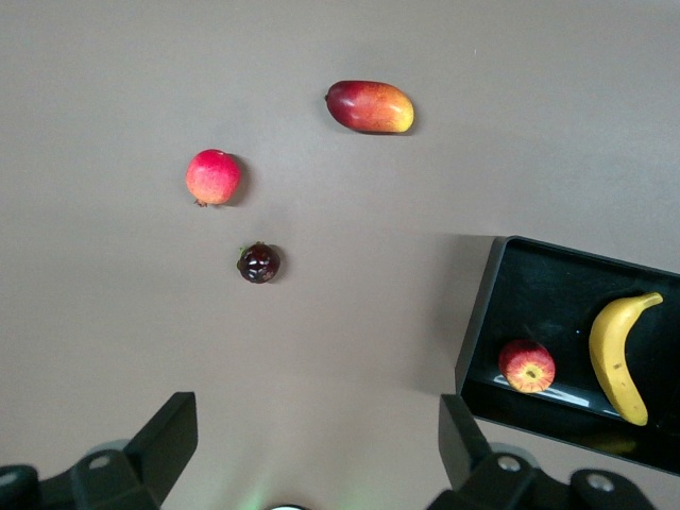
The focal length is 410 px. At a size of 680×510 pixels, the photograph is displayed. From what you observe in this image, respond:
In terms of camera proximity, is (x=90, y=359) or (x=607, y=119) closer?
(x=607, y=119)

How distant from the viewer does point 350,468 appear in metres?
0.688

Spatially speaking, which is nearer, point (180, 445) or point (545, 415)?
point (180, 445)

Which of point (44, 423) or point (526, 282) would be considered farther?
point (44, 423)

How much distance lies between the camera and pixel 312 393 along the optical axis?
678mm

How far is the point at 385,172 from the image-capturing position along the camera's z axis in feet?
1.982

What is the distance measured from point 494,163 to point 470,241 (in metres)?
0.115

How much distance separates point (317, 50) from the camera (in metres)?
0.592

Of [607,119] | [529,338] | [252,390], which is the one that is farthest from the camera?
[252,390]

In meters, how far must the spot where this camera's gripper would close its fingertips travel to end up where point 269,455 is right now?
0.623

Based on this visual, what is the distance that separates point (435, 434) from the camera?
2.148ft

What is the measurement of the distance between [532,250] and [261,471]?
0.579 m

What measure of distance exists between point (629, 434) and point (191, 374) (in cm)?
67.9

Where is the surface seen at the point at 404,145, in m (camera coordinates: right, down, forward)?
(0.088, -0.165, 0.593)

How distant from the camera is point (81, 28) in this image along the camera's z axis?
2.116 ft

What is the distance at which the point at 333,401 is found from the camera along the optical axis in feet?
2.213

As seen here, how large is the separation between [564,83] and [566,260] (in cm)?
24.1

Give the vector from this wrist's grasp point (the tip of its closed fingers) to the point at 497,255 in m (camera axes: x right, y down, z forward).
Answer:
(0.202, -0.067, 0.346)

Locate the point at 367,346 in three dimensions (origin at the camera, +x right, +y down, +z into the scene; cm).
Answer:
(3.7, 13.8, 65.1)

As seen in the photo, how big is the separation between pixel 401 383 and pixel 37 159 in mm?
712

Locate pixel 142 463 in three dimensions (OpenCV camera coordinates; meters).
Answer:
(-0.056, 0.057, 0.114)

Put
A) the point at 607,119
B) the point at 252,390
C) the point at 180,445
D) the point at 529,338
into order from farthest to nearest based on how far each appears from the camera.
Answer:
the point at 252,390
the point at 529,338
the point at 607,119
the point at 180,445

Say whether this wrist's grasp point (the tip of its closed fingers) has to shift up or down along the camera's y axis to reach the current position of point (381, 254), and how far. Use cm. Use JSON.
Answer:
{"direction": "up", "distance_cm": 7.0}

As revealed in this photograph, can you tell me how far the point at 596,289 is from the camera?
0.581 metres

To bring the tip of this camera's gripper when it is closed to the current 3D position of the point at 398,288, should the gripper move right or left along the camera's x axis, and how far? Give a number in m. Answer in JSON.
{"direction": "right", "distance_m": 0.095}

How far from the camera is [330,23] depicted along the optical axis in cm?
58.3
